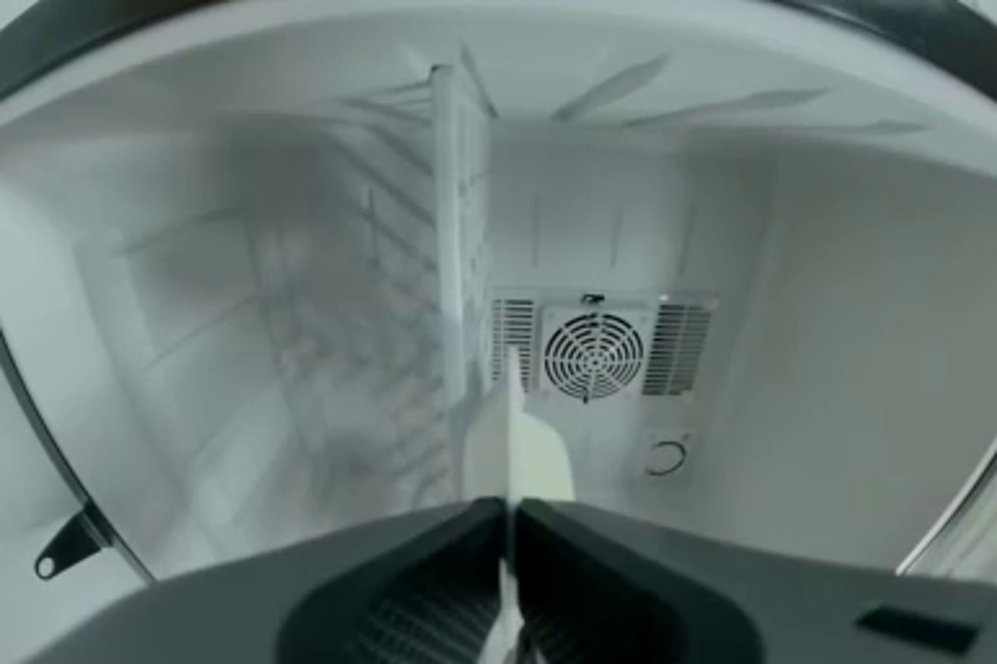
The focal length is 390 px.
> Am I right that the round fan grille @ 597,352 is wider than 99 mm?
no
> How far is the round fan grille @ 597,352 from me, looking through this camera? Answer in mm.
302
